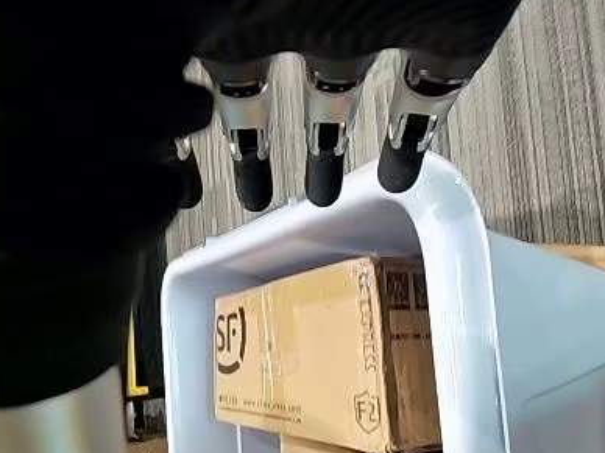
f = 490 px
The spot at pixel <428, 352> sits 304 mm from the camera.
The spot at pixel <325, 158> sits 160 mm from the camera.
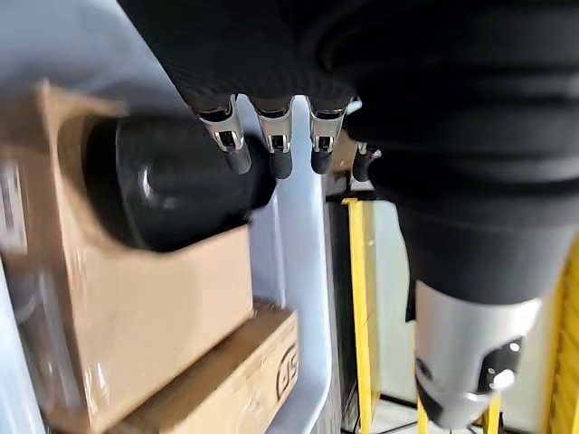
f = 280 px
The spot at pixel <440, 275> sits 64 mm from the camera.
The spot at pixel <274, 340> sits 389 mm from the camera.
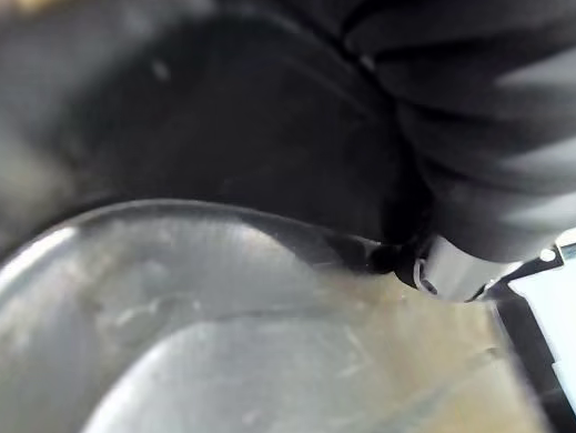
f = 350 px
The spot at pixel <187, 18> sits 83 mm from the camera.
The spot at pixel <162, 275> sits 98 mm from the camera.
